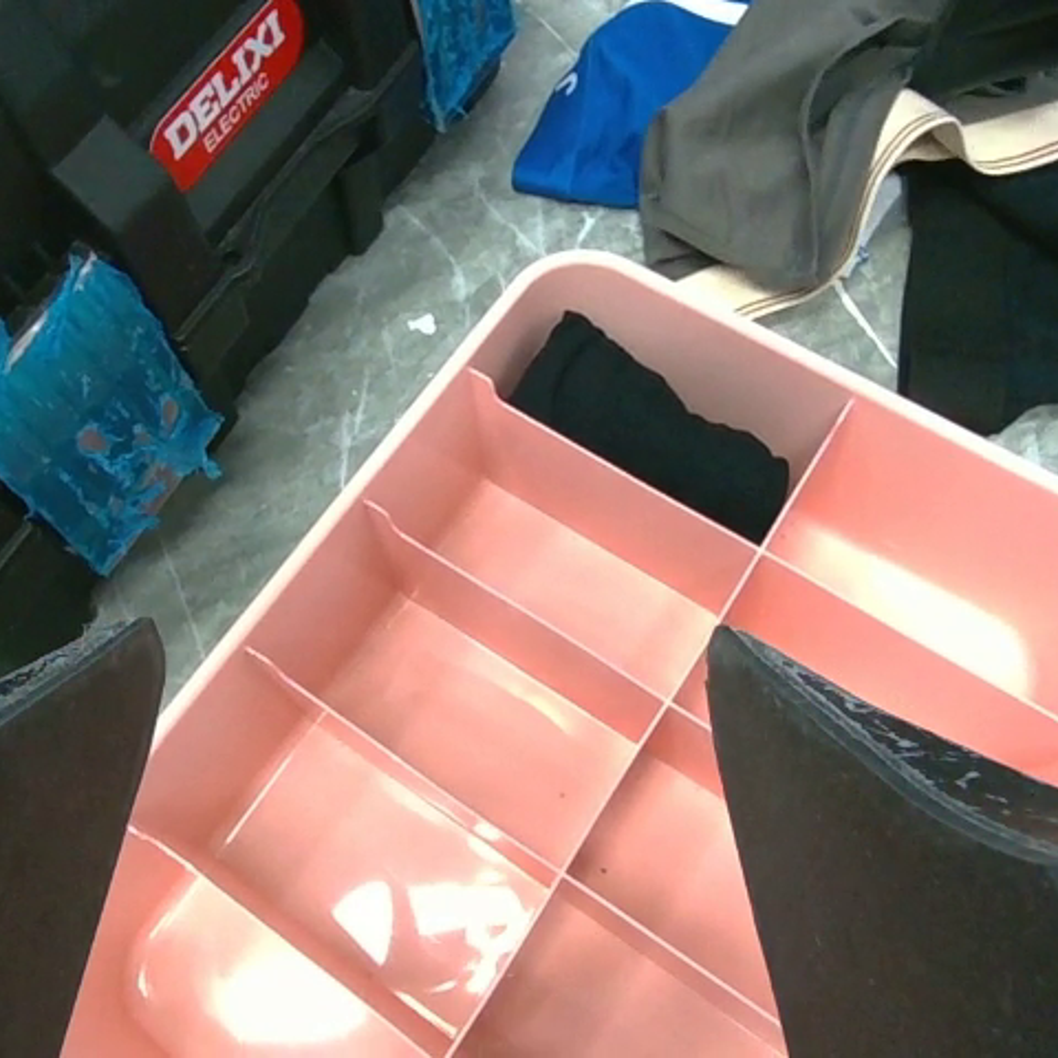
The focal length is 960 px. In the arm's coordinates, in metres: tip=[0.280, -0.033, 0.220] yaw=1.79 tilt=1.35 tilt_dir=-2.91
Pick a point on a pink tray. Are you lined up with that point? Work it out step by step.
Pink tray: pixel (428, 876)
Where the gripper would land if it went straight down: (481, 842)
Offset right in the picture ≈ -0.020 m
Offset up in the picture ≈ -0.010 m
Picture right, in the arm's axes = (cos(yaw), sin(yaw)) = (cos(1.79), sin(1.79)) = (-0.217, 0.976)
Picture up, in the arm's axes = (-sin(yaw), cos(yaw)) = (-0.976, -0.217)
Move = offset right * picture right + offset up * picture up = -0.020 * (-0.217, 0.976) + (-0.010) * (-0.976, -0.217) = (0.014, -0.017) m
New position = tip + move = (0.280, -0.033) + (0.014, -0.017) = (0.294, -0.050) m
Length of the move = sqrt(0.014^2 + (-0.017)^2) = 0.022 m
Lined up (within 0.02 m)? 0.022 >= 0.02, so no
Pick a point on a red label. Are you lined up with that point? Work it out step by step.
Red label: pixel (247, 71)
Where the gripper would land if it went straight down: (481, 842)
Offset right in the picture ≈ -0.070 m
Offset up in the picture ≈ 0.211 m
Picture right, in the arm's axes = (cos(yaw), sin(yaw)) = (cos(1.79), sin(1.79)) = (-0.217, 0.976)
Picture up, in the arm's axes = (-sin(yaw), cos(yaw)) = (-0.976, -0.217)
Move = offset right * picture right + offset up * picture up = -0.070 * (-0.217, 0.976) + 0.211 * (-0.976, -0.217) = (-0.191, -0.114) m
New position = tip + move = (0.280, -0.033) + (-0.191, -0.114) = (0.089, -0.147) m
Length of the move = sqrt((-0.191)^2 + (-0.114)^2) = 0.222 m
Lined up (within 0.02 m)? 0.222 >= 0.02, so no
